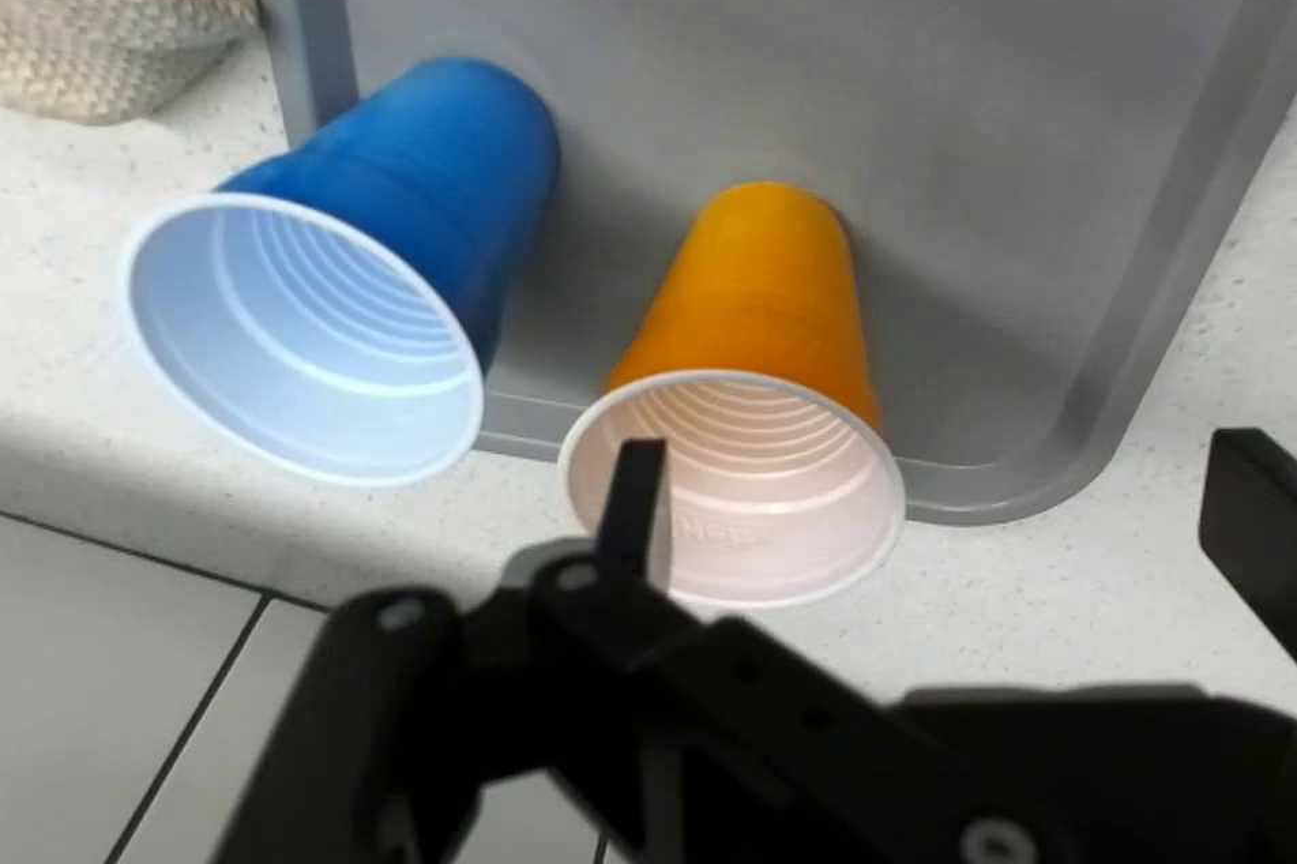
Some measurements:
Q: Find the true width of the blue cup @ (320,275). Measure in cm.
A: approximately 11.6 cm
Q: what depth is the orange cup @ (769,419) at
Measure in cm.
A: approximately 30.6 cm
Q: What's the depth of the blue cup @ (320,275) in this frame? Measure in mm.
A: approximately 302 mm
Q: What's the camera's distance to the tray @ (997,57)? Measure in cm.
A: approximately 30.1 cm
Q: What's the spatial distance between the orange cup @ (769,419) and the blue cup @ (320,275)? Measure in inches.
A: approximately 5.6 in
